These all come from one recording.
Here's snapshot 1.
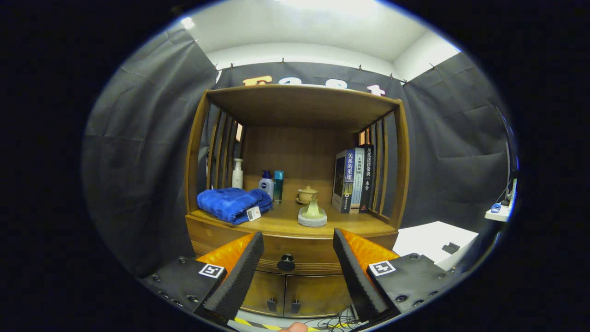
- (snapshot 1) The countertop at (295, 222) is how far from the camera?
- approximately 37.0 centimetres
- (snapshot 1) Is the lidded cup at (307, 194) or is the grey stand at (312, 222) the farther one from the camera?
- the lidded cup
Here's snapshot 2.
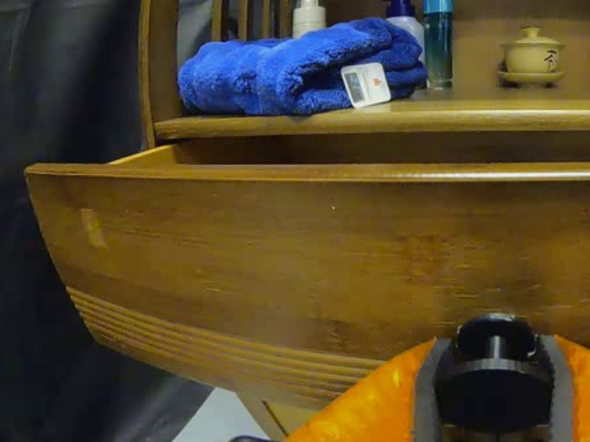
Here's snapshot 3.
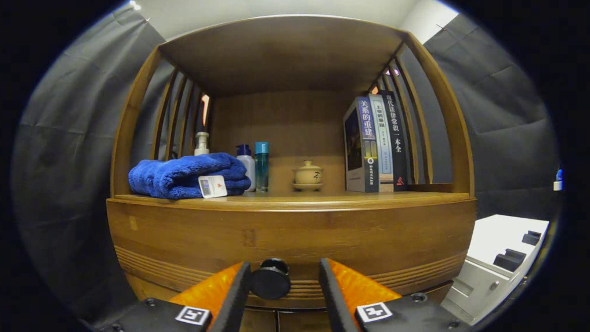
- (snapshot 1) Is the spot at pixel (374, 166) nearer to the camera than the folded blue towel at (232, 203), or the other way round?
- the folded blue towel at (232, 203)
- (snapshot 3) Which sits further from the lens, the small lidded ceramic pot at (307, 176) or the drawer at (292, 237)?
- the small lidded ceramic pot
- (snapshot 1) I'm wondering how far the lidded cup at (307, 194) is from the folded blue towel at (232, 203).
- approximately 31.3 centimetres
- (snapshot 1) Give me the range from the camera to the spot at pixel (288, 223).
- approximately 36.0 centimetres
